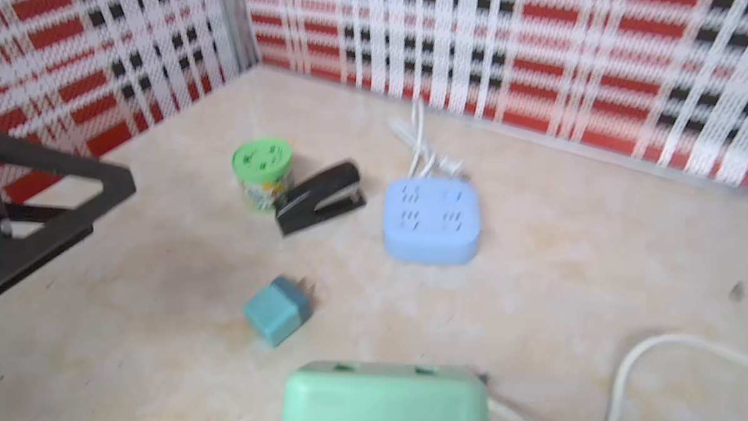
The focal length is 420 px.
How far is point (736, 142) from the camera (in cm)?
51.2
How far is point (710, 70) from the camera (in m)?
0.484
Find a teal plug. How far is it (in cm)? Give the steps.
Pixel: (280, 308)
Endpoints: (256, 329), (302, 290)
Apparent size = √((302 − 256)² + (329 − 290)²) = 60 px
Real size ≈ 4.9 cm
Depth = focal length × real size / apparent size = 420 × 4.9 / 60 = 34.3 cm
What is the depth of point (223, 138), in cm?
60.4
